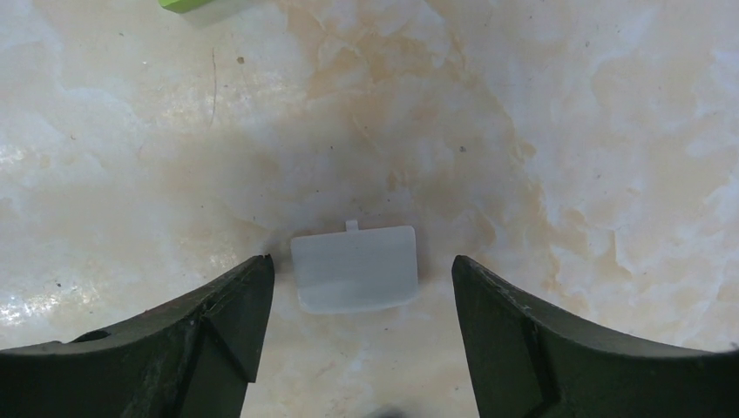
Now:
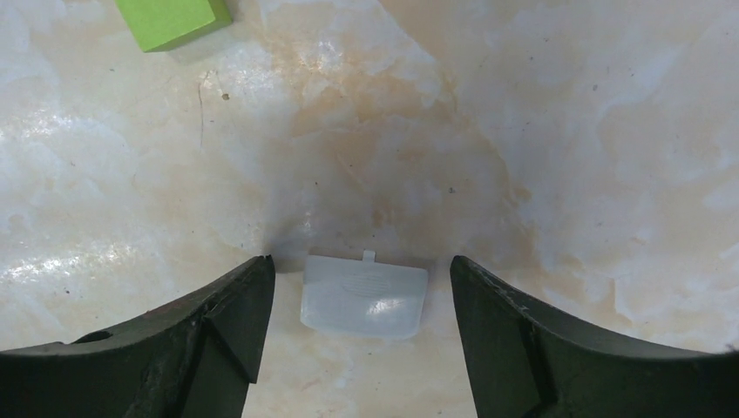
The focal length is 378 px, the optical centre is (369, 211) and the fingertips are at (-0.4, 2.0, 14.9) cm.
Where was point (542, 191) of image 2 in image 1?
[545, 146]
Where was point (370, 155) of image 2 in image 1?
[385, 116]
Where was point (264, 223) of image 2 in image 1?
[278, 193]
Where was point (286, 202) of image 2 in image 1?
[301, 169]
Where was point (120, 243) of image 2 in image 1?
[121, 223]
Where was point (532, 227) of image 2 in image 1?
[538, 183]
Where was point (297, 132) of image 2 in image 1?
[313, 95]
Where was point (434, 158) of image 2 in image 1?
[445, 117]
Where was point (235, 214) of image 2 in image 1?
[248, 185]
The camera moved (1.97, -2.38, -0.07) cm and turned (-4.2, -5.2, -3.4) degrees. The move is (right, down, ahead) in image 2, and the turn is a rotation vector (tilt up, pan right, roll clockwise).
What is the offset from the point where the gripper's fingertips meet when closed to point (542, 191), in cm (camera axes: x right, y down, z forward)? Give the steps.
Same point in image 1: (545, 146)
Lens distortion: small
With the camera's turn undone = (545, 146) rotated by (4.2, 5.2, 3.4) degrees = (596, 125)
Parallax in y = 125 - 191 = -66 px
Pixels from centre = 125 - 211 = -86 px
Depth = (focal length × move down - pixels from centre × move ahead) / parallax = (378 × (-2.38) - (-86) × (-0.07)) / (-66) = (-899.64 - 6.02) / (-66) = -905.66 / (-66) = 13.7 cm
Right of the camera = (x - centre x) × depth / focal length = (542 - 369) × 13.7 / 378 = 6.3 cm
Down from the camera = (y - centre y) × depth / focal length = (191 - 211) × 13.7 / 378 = -0.7 cm
Offset = (right, down, depth) - fingertips = (6.3, -0.7, 13.7) - (-0.4, 2.0, 14.9) = (6.7, -2.7, -1.2) cm
Between the fingers? no
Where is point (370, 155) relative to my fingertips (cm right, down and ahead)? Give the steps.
Same point in image 1: (385, 116)
Lens distortion: small
With the camera's turn undone = (385, 116) rotated by (4.2, 5.2, 3.4) degrees = (427, 87)
Parallax in y = 87 - 155 = -68 px
Pixels from centre = 87 - 211 = -124 px
Depth = (focal length × move down - pixels from centre × move ahead) / parallax = (378 × (-2.38) - (-124) × (-0.07)) / (-68) = (-899.64 - 8.68) / (-68) = -908.32 / (-68) = 13.4 cm
Right of the camera = (x - centre x) × depth / focal length = (370 - 369) × 13.4 / 378 = 0.0 cm
Down from the camera = (y - centre y) × depth / focal length = (155 - 211) × 13.4 / 378 = -2.0 cm
Offset = (right, down, depth) - fingertips = (0.0, -2.0, 13.4) - (-0.4, 2.0, 14.9) = (0.4, -4.0, -1.5) cm
Between the fingers? no
